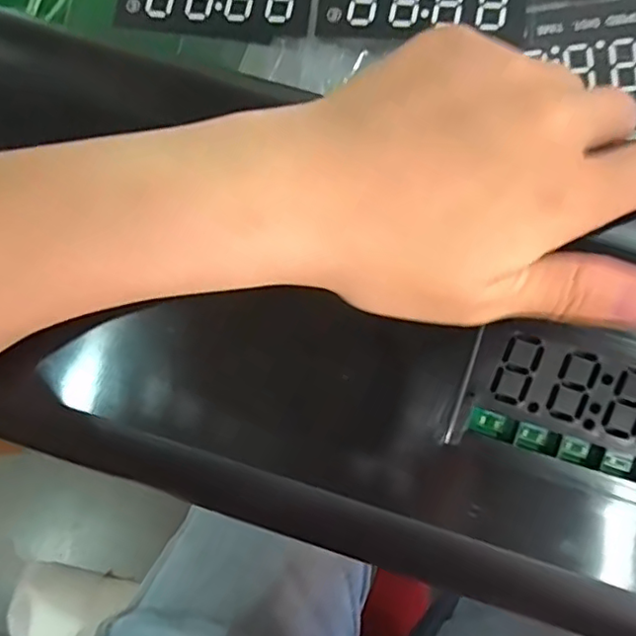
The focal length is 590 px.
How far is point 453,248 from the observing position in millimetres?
168

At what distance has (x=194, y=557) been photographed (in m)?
0.436

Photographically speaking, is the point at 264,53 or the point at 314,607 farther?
the point at 314,607

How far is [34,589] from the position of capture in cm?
52.7

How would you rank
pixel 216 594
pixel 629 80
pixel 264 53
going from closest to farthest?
pixel 629 80 → pixel 264 53 → pixel 216 594

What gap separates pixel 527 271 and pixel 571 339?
0.036 m

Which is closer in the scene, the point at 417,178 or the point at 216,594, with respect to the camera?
the point at 417,178

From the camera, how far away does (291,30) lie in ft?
0.895

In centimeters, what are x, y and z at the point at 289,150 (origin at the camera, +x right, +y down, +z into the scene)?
(-0.7, -4.6, 16.2)

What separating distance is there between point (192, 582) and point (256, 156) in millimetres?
359

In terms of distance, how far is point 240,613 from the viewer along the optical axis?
41.7cm

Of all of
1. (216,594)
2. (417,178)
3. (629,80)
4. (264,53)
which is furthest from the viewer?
(216,594)

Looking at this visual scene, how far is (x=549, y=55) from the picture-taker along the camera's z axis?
25.0 cm

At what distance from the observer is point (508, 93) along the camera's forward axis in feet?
0.557

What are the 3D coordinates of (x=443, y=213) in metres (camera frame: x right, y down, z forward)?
(0.036, -0.029, 0.165)

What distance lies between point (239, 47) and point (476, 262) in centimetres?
17.2

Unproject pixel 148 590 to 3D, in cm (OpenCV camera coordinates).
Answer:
(-12.6, 20.3, 45.1)

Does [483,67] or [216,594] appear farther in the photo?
[216,594]

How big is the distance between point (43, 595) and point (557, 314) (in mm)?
521

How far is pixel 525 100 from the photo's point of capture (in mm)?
170

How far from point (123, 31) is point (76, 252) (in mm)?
164

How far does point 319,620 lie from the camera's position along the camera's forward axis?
1.417 ft

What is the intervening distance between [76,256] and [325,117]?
8.0 centimetres
